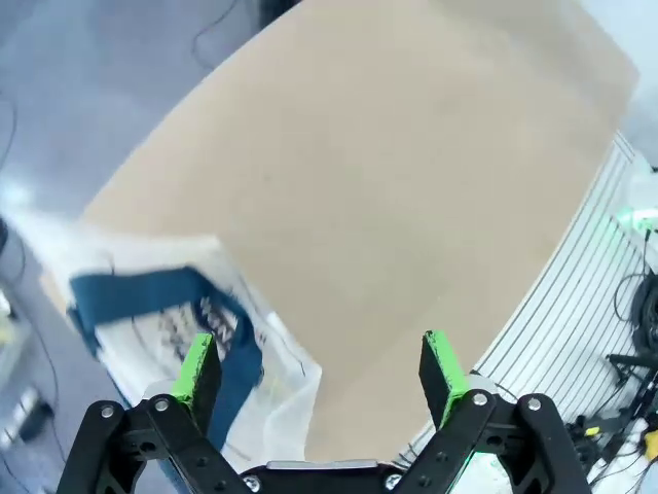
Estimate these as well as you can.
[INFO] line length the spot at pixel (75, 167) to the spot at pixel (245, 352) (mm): 1364
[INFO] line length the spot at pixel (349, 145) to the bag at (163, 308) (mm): 346
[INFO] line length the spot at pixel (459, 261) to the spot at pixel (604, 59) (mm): 616
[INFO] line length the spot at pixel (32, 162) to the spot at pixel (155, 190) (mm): 1277
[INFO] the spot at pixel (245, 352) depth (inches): 14
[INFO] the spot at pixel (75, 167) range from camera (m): 1.23
